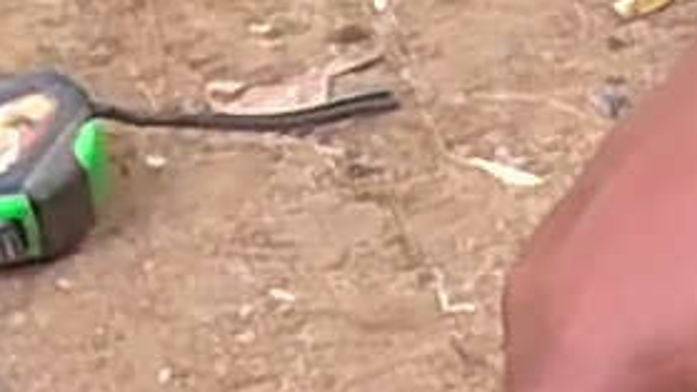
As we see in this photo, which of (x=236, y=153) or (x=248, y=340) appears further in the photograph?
(x=236, y=153)

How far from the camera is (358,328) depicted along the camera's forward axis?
0.53 m

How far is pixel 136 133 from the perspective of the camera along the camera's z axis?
23.44 inches

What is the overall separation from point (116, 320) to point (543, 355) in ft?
0.85

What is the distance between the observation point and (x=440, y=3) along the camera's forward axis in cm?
65.2

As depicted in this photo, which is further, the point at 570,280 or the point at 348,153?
the point at 348,153

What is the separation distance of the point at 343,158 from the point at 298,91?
0.131 feet

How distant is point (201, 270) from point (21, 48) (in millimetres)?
145

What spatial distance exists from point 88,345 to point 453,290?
0.420ft

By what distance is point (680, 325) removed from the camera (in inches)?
11.53

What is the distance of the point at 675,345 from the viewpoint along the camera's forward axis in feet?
0.96

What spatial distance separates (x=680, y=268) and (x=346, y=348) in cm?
24.0

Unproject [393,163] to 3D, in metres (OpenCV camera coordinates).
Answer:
(0.018, -0.013, 0.594)

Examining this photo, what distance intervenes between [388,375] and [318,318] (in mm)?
35

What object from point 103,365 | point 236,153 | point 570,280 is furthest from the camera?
point 236,153

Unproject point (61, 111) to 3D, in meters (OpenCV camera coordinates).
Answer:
(-0.101, -0.030, 0.546)

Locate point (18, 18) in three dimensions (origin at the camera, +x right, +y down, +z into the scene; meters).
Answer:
(-0.136, -0.073, 0.642)

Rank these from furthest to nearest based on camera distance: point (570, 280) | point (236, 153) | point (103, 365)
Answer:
1. point (236, 153)
2. point (103, 365)
3. point (570, 280)

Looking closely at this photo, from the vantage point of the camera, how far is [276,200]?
0.57 metres

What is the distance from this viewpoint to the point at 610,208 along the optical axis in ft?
1.02

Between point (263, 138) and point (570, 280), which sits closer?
point (570, 280)

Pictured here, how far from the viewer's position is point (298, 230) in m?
0.56

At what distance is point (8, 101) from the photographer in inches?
21.61
